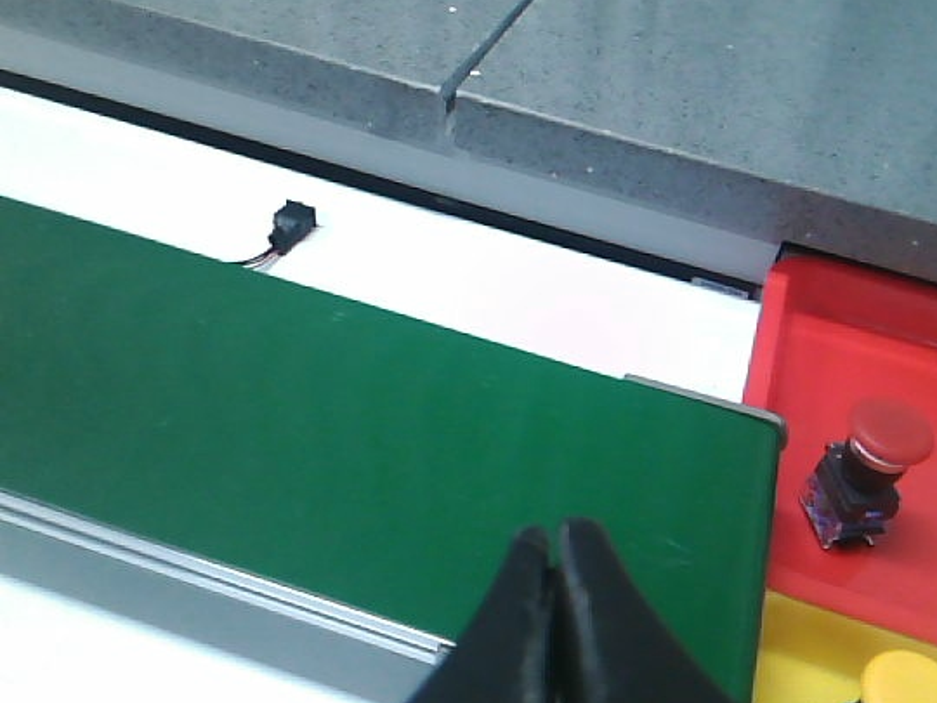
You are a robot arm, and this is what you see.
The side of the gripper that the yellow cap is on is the right.
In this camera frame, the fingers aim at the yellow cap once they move down.
